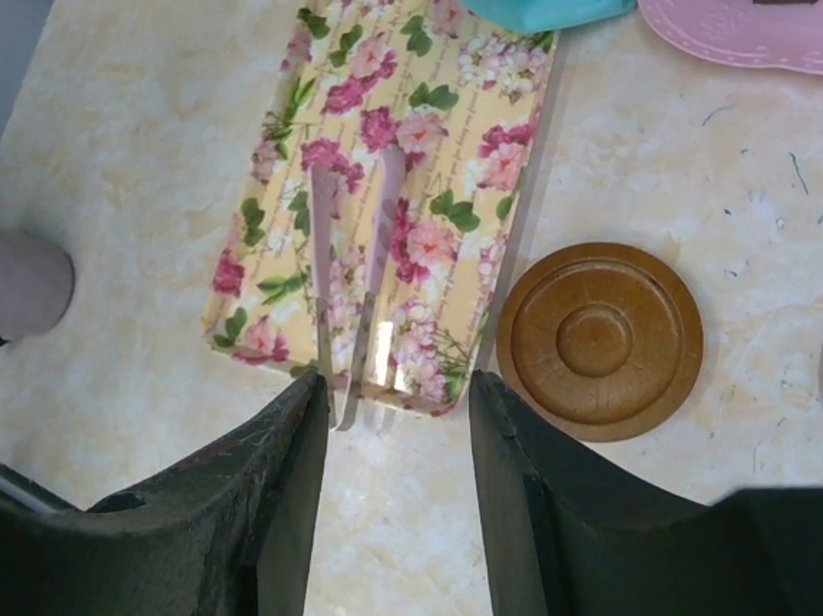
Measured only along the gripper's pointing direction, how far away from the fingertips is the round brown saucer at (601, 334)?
12.2cm.

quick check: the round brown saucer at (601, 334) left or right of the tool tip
Right.

